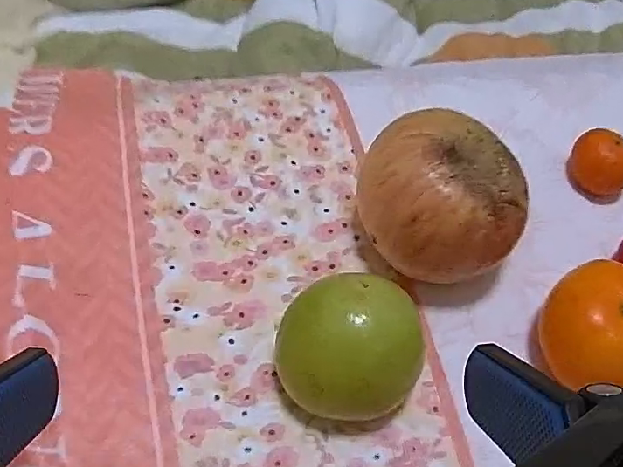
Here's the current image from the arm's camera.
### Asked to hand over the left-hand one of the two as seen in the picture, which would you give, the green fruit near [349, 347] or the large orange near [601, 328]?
the green fruit

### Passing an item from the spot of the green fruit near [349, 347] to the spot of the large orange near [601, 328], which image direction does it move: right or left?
right

